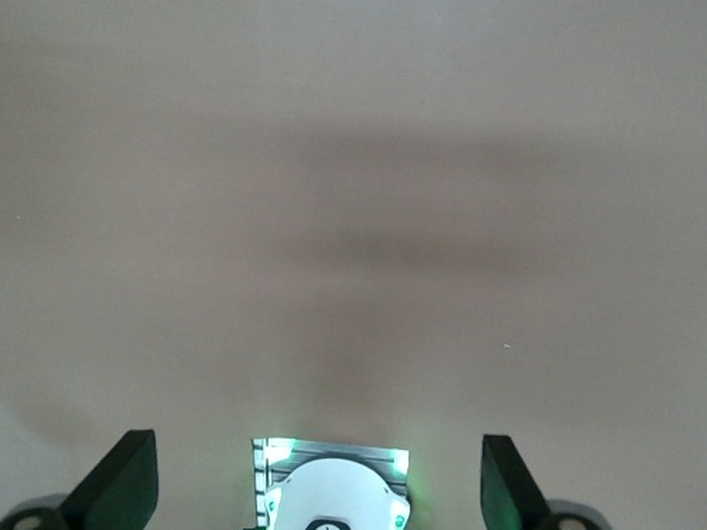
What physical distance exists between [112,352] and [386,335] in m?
0.331

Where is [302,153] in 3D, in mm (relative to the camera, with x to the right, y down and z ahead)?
(-51, -111, 545)

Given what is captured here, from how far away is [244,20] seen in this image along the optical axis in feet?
1.638

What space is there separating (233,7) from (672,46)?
0.393 meters

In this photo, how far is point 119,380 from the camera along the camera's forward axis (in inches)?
27.05

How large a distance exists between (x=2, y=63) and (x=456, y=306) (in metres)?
0.522

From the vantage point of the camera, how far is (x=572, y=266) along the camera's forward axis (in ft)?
1.858

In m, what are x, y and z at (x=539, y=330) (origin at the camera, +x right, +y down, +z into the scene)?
(0.202, 0.071, 0.601)

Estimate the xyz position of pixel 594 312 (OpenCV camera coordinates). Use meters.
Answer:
(0.257, 0.050, 0.585)

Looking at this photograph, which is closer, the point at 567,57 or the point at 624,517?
the point at 567,57

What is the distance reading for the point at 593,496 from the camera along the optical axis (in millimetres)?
688

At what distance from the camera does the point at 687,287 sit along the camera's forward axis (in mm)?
563

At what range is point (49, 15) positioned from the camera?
20.23 inches

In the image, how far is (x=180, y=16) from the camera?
50.3cm

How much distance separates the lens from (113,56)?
524 millimetres

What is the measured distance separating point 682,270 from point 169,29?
1.830ft

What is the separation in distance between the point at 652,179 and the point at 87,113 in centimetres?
55.9

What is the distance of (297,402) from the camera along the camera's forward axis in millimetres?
673

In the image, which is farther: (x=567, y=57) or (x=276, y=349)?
(x=276, y=349)

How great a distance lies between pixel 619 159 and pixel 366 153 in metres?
0.241

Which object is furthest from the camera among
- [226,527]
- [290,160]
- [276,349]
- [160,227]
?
[226,527]

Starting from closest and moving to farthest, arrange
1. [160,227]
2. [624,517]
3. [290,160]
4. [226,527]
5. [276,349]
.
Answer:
1. [290,160]
2. [160,227]
3. [276,349]
4. [624,517]
5. [226,527]

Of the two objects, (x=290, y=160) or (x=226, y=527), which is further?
(x=226, y=527)
